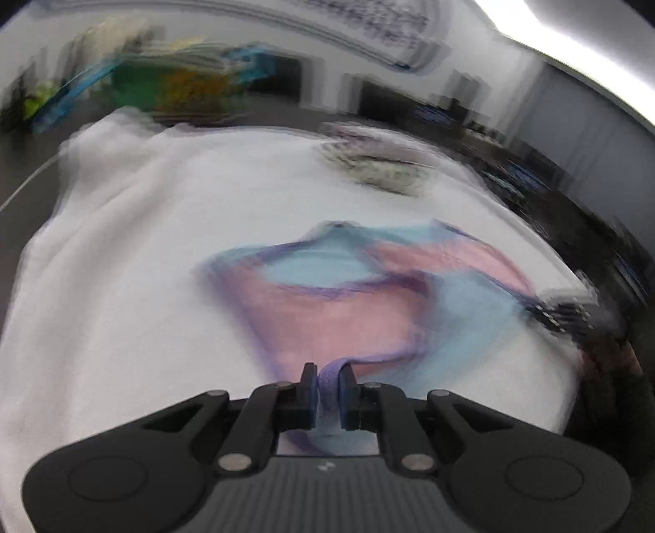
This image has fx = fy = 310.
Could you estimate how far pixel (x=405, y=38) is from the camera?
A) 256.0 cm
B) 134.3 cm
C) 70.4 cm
A) 256.0 cm
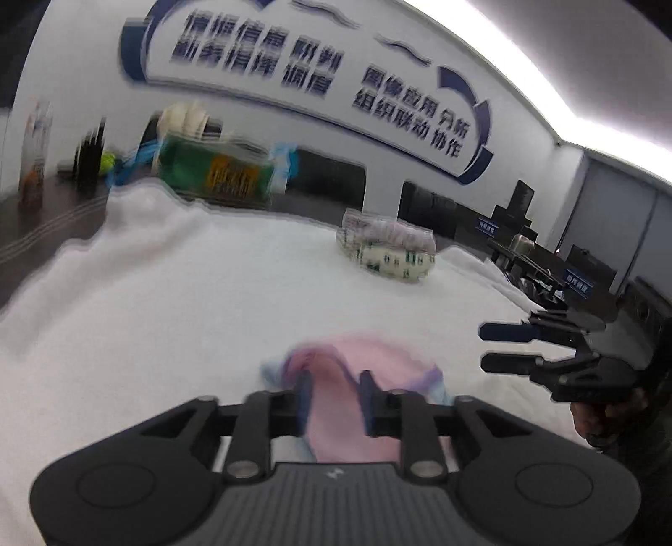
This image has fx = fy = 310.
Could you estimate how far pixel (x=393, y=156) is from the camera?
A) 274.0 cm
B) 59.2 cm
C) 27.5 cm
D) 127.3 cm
A) 274.0 cm
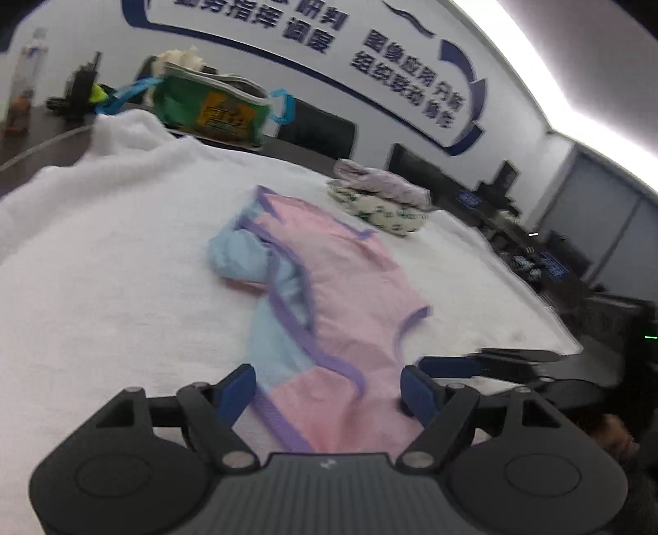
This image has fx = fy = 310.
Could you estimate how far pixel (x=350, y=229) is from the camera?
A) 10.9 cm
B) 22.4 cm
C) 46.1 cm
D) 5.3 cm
C) 46.1 cm
